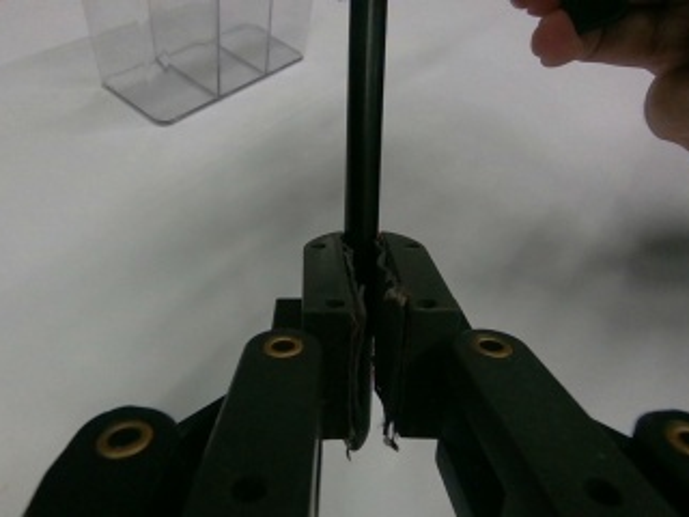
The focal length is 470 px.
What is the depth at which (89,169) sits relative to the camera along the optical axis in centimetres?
22.9

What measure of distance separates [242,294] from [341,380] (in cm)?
12.7

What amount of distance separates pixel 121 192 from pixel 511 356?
0.208 m

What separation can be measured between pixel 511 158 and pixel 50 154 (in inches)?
10.38

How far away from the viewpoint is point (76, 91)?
0.866ft

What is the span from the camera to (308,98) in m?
0.301

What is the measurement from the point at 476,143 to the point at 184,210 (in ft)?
0.611

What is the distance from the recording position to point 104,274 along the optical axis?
19.3cm

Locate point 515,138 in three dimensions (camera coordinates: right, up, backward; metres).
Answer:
(0.111, 0.078, -0.312)

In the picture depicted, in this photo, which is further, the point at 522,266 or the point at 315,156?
the point at 315,156

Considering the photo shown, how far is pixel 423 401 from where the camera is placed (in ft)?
0.253

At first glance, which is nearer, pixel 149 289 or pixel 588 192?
pixel 149 289

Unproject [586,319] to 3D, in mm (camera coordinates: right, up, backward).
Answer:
(114, -29, -227)

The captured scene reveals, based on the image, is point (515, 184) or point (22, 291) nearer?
point (22, 291)

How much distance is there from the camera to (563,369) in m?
0.207

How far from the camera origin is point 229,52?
267 mm

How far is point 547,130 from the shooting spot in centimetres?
32.5
